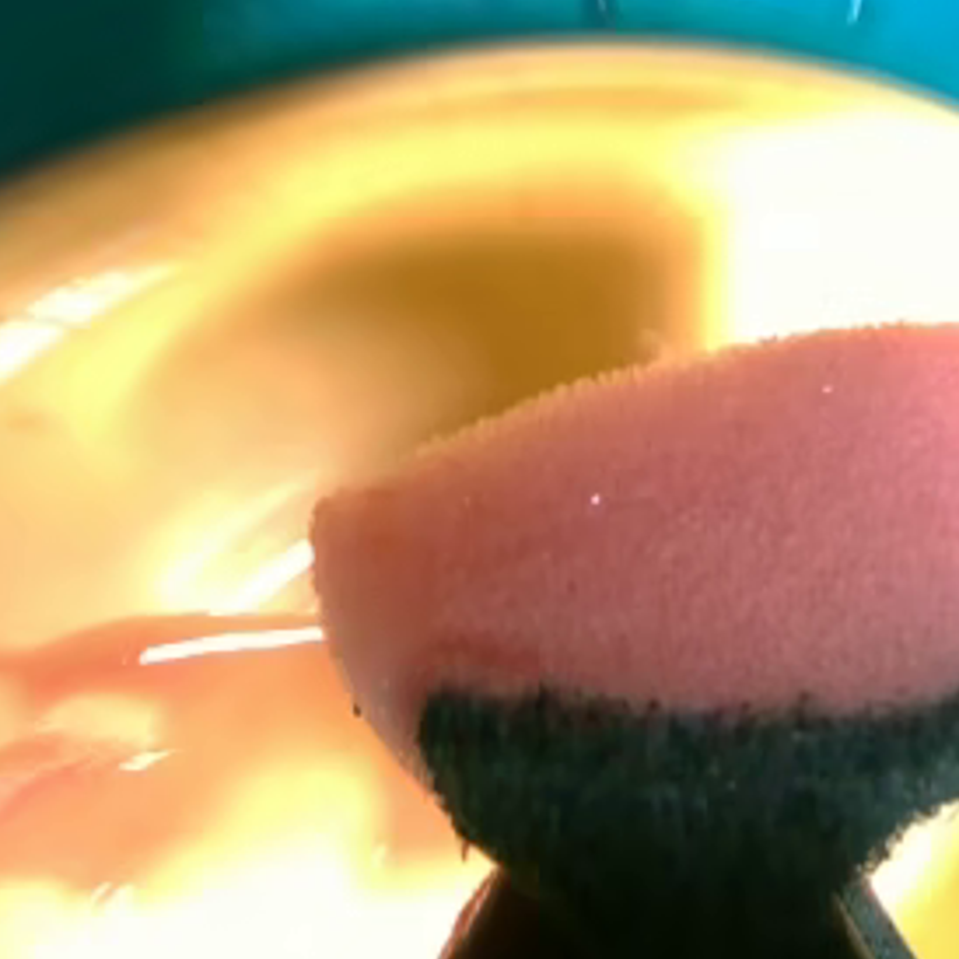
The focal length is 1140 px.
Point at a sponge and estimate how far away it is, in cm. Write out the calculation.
Location: (715, 596)
Opposite edges: (610, 380), (853, 880)
Size in pixels = sqrt((853 - 610)^2 + (880 - 380)^2) = 556 px
Real size ≈ 3.4 cm
Distance = focal length * real size / size in pixels = 1140 * 3.4 / 556 = 7.0 cm
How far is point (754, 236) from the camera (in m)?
0.122
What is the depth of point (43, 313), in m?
0.099
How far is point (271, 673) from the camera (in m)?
0.124
